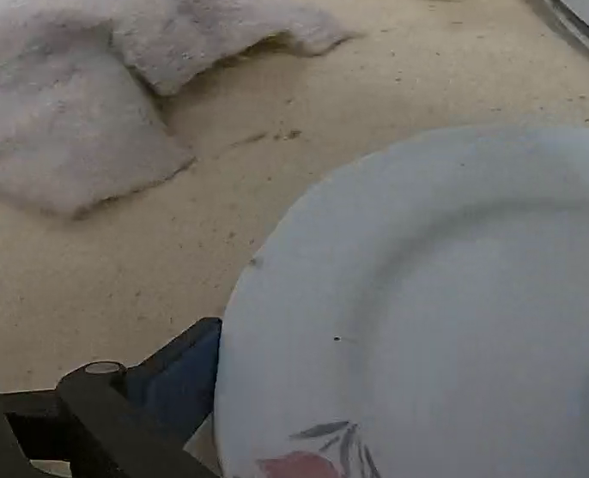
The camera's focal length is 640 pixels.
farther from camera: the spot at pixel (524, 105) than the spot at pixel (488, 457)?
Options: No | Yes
Yes

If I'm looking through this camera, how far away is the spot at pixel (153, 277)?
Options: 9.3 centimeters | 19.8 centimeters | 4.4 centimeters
19.8 centimeters

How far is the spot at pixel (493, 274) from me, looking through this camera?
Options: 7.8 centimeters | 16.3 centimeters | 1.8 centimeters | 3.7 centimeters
16.3 centimeters

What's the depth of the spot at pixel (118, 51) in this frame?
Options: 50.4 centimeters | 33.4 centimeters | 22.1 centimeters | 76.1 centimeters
22.1 centimeters

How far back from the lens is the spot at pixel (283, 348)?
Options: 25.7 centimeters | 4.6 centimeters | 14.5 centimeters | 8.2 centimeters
14.5 centimeters

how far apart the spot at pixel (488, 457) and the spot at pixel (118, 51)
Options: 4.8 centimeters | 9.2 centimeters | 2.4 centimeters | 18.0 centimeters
18.0 centimeters

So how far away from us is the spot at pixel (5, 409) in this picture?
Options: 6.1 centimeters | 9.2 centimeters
9.2 centimeters

